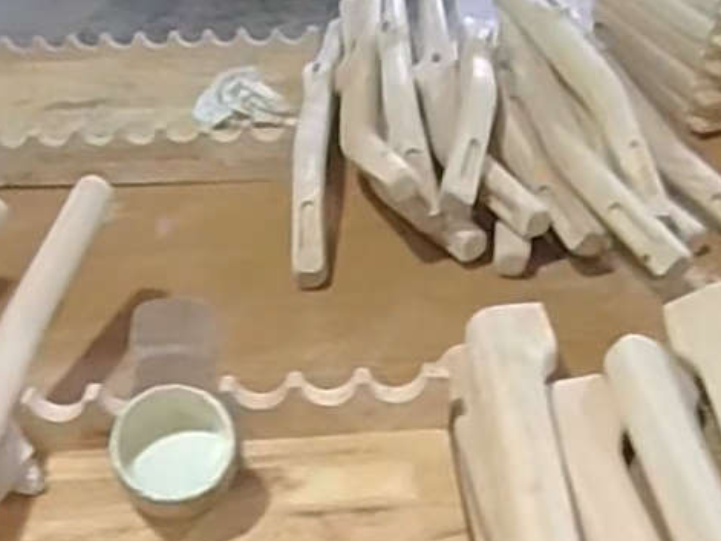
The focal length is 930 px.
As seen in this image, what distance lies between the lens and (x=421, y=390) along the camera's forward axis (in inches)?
26.96

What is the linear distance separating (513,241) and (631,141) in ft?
0.510

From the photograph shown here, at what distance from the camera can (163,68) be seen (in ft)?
4.312

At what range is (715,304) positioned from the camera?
0.720 m

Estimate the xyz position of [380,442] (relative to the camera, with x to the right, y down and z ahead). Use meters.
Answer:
(0.015, 0.129, 0.692)

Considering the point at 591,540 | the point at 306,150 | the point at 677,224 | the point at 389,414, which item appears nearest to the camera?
the point at 591,540

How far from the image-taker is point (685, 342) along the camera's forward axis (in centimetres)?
70.4

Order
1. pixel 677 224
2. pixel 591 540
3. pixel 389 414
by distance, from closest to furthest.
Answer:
1. pixel 591 540
2. pixel 389 414
3. pixel 677 224

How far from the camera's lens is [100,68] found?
1.349 metres

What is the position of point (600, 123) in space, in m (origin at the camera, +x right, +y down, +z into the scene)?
(0.244, -0.147, 0.963)

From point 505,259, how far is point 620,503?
325 millimetres

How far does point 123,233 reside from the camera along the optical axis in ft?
3.318

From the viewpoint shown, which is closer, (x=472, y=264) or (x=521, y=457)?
(x=521, y=457)

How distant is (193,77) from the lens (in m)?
1.291

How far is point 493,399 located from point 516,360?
48mm

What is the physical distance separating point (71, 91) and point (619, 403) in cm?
95.3

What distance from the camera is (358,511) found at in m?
0.640

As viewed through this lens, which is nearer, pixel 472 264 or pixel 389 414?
pixel 389 414

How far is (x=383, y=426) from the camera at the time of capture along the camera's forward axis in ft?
2.220

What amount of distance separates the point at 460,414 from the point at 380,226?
0.342 meters

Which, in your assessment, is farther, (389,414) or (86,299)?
(86,299)

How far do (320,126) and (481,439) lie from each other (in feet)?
1.629

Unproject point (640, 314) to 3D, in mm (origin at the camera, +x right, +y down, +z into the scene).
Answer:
(254, 42, 846)
